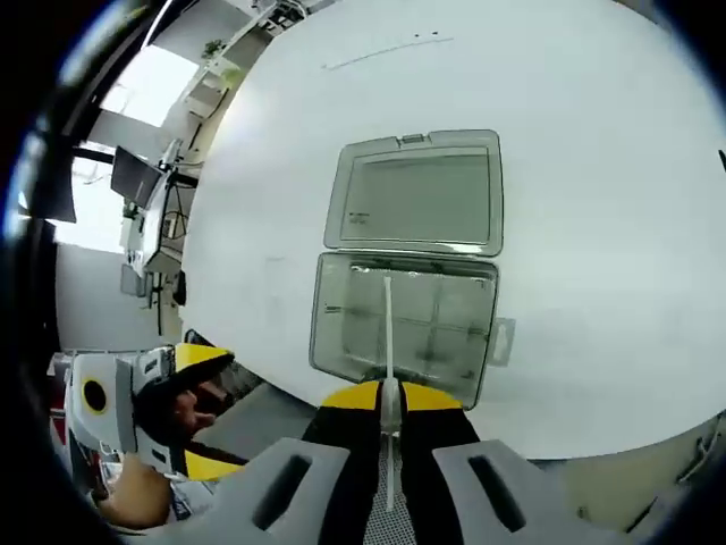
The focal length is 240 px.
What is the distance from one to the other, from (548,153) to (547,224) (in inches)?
3.13

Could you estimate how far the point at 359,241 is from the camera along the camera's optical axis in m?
0.224

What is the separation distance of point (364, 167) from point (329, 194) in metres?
0.075

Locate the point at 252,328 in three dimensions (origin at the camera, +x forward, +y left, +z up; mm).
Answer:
(339, 209, -85)

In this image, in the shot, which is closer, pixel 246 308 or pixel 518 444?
pixel 518 444

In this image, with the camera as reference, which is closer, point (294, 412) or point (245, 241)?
point (294, 412)

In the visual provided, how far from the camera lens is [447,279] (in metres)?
0.218

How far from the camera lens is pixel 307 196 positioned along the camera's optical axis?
30.6 cm

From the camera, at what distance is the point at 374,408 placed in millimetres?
80

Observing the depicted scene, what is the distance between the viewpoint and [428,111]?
239 mm

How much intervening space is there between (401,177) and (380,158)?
34 mm

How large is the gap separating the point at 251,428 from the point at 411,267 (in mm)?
305

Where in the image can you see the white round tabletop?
(590,227)

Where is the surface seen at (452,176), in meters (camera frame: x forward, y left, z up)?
(0.199, -0.064, 0.091)

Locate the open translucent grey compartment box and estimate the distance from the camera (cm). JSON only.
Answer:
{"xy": [406, 324], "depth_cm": 23.1}

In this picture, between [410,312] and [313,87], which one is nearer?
[410,312]

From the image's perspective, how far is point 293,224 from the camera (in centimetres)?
31.3

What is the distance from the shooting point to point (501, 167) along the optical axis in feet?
0.548

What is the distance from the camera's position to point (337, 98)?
308mm
